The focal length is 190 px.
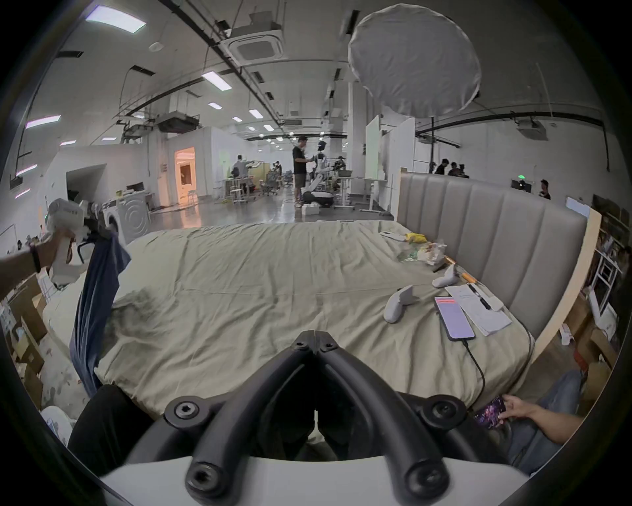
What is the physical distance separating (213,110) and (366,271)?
8748mm

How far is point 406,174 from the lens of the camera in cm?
103.0

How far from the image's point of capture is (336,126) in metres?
6.39

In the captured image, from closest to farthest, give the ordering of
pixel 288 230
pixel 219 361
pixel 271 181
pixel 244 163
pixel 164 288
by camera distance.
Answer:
pixel 219 361 < pixel 164 288 < pixel 288 230 < pixel 244 163 < pixel 271 181

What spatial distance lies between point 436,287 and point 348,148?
239.50 inches

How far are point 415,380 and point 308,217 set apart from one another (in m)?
3.32

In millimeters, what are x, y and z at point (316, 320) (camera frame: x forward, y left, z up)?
(419, 0, -156)

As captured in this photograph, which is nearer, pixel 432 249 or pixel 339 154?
pixel 432 249

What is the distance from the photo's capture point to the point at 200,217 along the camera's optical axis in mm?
3965

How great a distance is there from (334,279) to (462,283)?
459mm

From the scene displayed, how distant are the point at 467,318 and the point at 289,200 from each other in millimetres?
5381

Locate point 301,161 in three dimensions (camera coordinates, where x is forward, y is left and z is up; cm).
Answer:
(397.6, 35.3, 211.1)

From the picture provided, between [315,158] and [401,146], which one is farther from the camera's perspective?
[315,158]

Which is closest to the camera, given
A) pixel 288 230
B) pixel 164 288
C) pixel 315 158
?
pixel 164 288

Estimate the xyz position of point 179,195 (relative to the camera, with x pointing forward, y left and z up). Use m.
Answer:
(5.998, 5.521, 2.337)

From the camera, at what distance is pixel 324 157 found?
12.396 feet

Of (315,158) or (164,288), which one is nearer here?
(164,288)

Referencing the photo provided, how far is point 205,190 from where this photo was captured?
6212 mm

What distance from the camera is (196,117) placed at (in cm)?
518.6

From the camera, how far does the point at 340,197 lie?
470.8cm

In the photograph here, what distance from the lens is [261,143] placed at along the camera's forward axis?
6.51m

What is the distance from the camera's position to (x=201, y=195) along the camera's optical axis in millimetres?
6246

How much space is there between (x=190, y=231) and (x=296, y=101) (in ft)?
26.53
